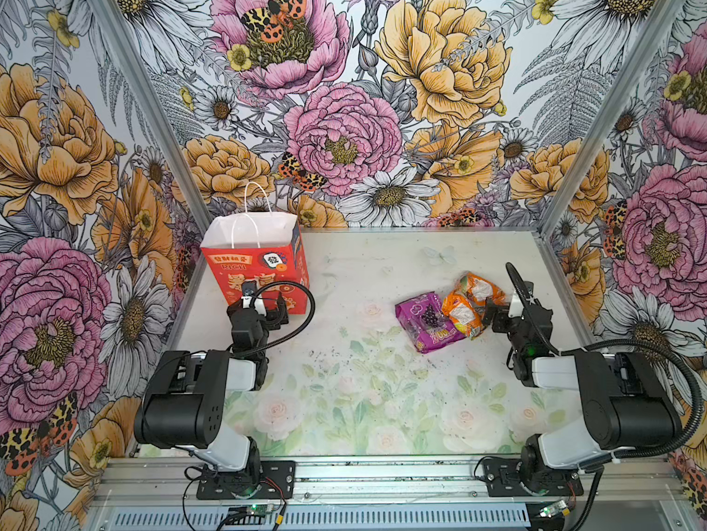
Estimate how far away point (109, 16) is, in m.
0.755
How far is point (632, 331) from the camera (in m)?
0.889
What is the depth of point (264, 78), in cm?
89.0
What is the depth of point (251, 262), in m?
0.848
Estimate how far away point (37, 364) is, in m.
0.615
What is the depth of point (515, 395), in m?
0.879
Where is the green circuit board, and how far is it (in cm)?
(254, 509), 72.0 cm
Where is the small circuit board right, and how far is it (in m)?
(548, 511), 0.725 m
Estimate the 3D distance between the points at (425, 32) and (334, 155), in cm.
39.4
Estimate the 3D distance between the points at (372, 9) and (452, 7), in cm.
17.9
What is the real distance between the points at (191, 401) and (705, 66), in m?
1.090
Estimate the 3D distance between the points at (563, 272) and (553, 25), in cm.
72.5
